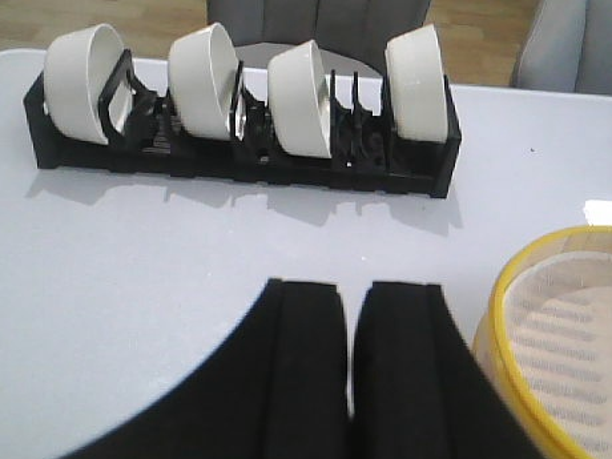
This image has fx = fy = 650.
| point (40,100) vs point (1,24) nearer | Point (40,100) |
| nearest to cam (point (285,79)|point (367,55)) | Point (285,79) |
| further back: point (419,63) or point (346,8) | Point (346,8) |
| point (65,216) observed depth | 60.5 cm |
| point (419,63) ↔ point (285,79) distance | 12.5 cm |
